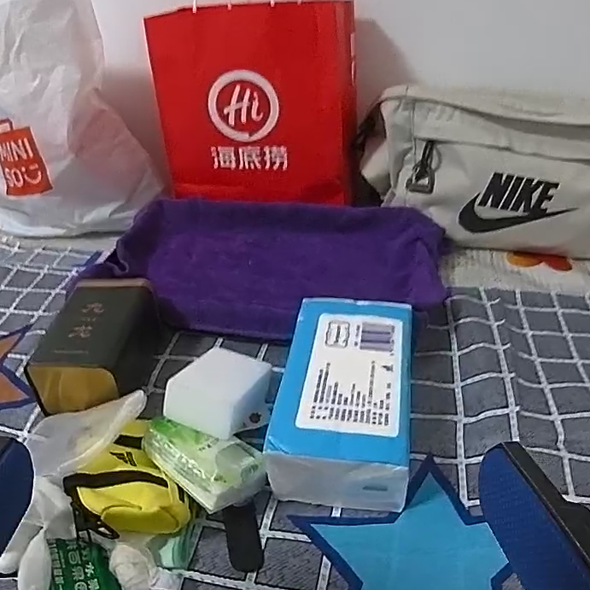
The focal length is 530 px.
Prompt: If both sat the same distance from one lamp, which of the blue tissue pack or the white MINISO plastic bag at pixel 63,166 would cast the smaller shadow?
Response: the blue tissue pack

Prompt: A case fits the blue tissue pack snugly. Would there be room to spare if the white MINISO plastic bag at pixel 63,166 were put in it instead?
Response: no

Prompt: A puck slides from the white MINISO plastic bag at pixel 63,166 horizontally toward the right border of the image. Will it go over the image's central vertical line?
Response: yes

